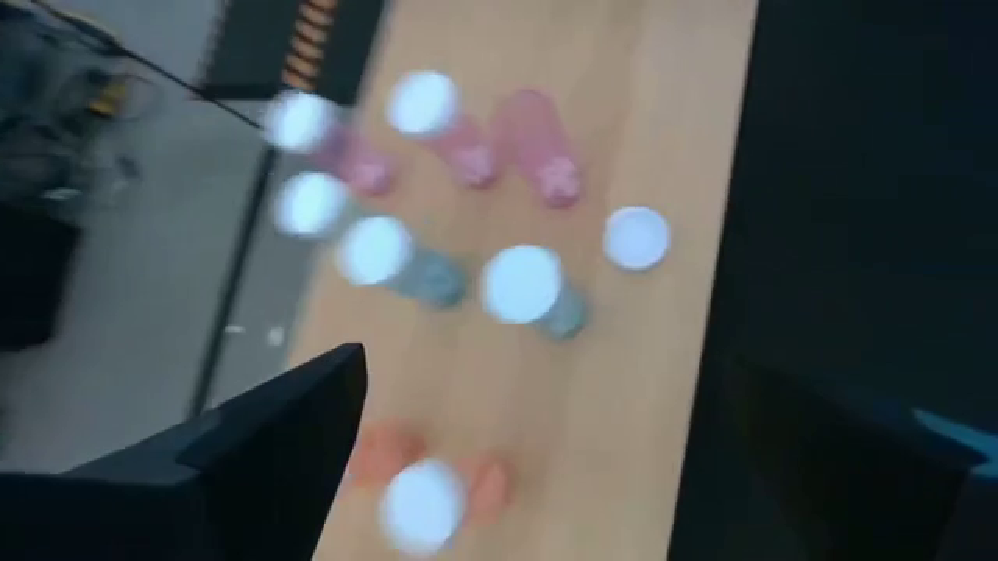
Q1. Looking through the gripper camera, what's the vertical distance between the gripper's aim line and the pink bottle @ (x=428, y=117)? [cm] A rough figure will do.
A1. 5 cm up

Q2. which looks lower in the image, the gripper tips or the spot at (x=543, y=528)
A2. the spot at (x=543, y=528)

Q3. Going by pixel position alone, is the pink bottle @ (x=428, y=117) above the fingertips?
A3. yes

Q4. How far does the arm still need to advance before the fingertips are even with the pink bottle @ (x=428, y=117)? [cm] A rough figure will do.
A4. 11 cm

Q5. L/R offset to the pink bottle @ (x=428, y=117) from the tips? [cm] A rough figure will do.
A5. 4 cm to the left

